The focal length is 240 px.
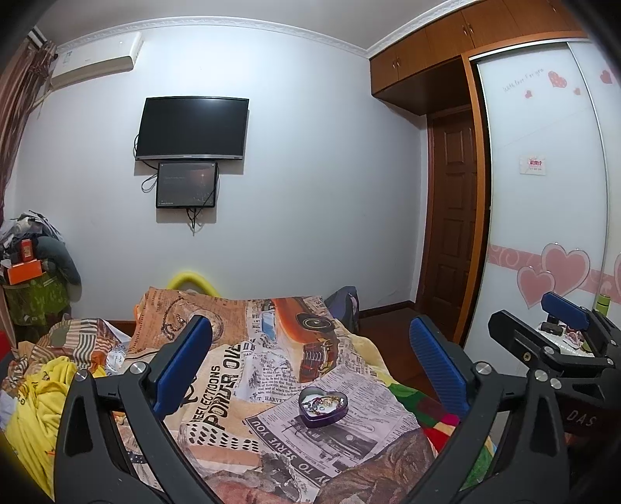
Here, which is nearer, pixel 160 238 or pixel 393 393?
pixel 393 393

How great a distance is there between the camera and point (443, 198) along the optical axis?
6.242 ft

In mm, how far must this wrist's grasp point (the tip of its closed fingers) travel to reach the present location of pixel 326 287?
1767

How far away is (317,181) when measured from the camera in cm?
169.0

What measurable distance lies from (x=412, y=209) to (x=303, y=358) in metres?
1.960

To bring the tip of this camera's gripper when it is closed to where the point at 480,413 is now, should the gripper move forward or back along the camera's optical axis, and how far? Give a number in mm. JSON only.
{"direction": "back", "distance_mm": 86}

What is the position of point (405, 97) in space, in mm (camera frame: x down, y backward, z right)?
(-1330, -1658, 826)

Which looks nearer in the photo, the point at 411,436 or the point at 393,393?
the point at 411,436

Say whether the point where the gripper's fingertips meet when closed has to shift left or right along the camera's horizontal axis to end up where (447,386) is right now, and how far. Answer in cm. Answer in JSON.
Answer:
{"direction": "right", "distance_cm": 5.4}

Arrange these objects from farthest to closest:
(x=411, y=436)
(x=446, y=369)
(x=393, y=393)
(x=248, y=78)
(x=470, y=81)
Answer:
(x=248, y=78), (x=470, y=81), (x=393, y=393), (x=411, y=436), (x=446, y=369)

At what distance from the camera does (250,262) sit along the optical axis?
1.596 metres

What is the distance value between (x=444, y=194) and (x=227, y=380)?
2.149m

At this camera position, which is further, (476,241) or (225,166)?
(225,166)

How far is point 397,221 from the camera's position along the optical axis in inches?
81.46

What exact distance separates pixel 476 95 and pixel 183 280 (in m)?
2.113

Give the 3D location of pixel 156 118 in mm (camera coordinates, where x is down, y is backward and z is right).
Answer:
(-823, -1096, -970)

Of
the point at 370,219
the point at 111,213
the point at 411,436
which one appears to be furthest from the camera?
the point at 370,219

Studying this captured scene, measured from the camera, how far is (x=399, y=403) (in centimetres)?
40.9

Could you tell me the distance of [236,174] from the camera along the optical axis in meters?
1.454

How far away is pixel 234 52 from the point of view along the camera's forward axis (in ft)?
4.068

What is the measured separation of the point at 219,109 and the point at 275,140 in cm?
44.5

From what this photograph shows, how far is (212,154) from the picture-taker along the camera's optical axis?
1305mm

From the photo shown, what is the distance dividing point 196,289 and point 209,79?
145.8 cm

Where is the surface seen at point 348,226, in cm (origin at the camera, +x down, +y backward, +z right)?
(-18.7, -185.9, 29.2)

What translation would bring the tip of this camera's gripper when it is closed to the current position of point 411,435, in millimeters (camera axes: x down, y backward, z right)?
(299, -172, 180)

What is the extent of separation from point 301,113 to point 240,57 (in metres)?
0.669

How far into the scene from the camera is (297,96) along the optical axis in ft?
4.938
